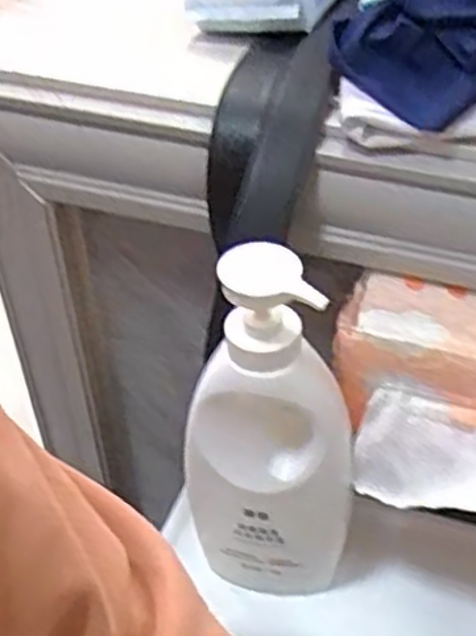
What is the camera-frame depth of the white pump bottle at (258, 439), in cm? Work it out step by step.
Opposite edges: (270, 242), (267, 594)
Real size parallel to the image plane ≈ 23.4 cm
Apparent size = √((270 - 267)² + (594 - 242)²) = 352 px
Focal length ≈ 840 px
Depth = focal length · real size / apparent size = 840 · 23.4 / 352 = 55.8 cm
